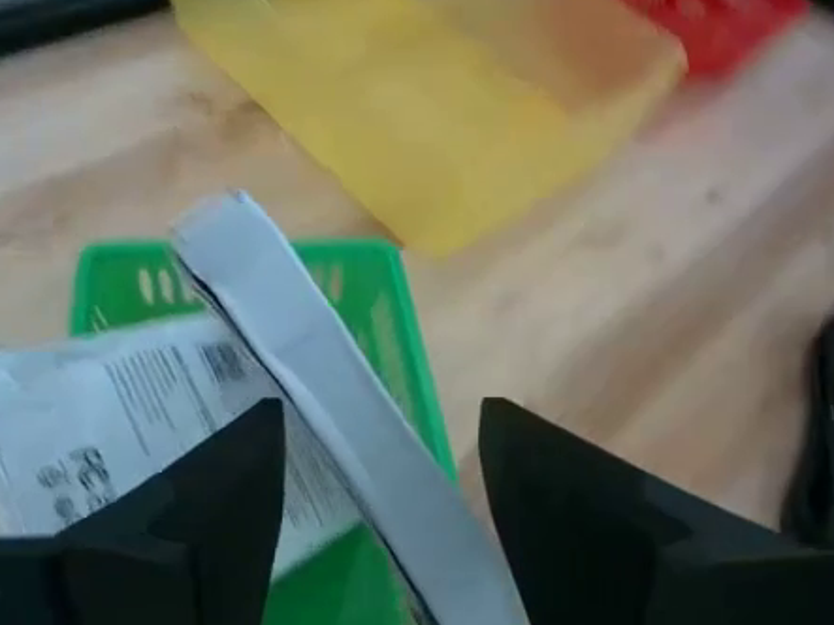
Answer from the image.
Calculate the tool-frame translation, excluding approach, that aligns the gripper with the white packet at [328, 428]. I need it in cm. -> 1.1 cm to the left; 0.0 cm down.
